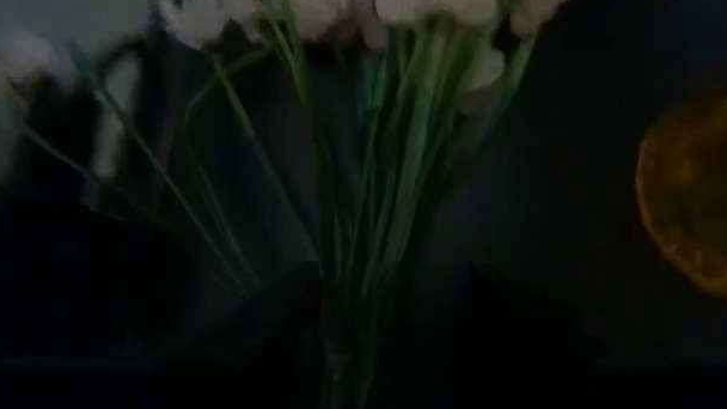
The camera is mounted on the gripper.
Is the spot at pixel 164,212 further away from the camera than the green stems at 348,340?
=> yes
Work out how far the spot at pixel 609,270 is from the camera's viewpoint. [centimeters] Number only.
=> 11.1
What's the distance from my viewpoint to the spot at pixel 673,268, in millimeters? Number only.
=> 109
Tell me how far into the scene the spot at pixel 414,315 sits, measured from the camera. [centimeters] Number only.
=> 11.7
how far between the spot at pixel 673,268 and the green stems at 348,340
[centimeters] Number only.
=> 9.5
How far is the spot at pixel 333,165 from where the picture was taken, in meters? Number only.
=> 0.130
